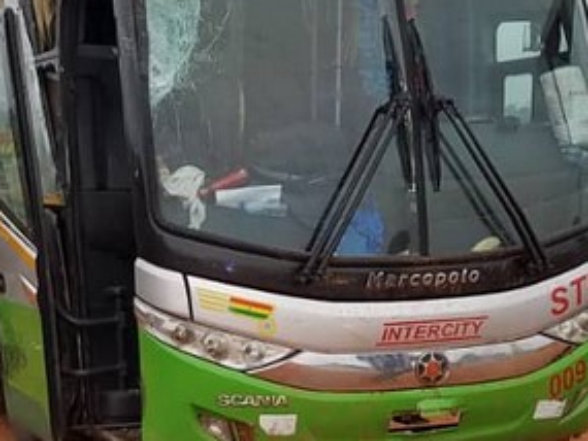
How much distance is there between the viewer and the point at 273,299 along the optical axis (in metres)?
4.85

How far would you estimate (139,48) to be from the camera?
16.4 feet

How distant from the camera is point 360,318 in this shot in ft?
16.0

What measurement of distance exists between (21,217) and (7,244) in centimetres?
44

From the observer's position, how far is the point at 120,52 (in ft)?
16.4

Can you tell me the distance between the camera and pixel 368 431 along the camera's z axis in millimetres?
4992

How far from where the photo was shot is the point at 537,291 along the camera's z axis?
208 inches

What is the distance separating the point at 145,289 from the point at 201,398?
559mm

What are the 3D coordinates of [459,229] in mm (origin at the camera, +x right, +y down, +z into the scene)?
(732, 45, 5194)

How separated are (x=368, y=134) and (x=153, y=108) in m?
0.95

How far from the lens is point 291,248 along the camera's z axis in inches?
195

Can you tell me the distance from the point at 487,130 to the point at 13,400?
3.08 m

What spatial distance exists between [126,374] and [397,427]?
4.83 feet

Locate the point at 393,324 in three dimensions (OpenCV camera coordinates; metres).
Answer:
(0.42, 0.45, 4.93)

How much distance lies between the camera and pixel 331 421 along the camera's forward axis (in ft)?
16.1

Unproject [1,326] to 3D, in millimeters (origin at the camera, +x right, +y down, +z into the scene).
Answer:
(-1723, 623, 6577)

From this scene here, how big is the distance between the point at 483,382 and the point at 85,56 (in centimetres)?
243

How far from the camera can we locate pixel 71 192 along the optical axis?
18.1ft

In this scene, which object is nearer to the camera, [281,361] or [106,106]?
[281,361]
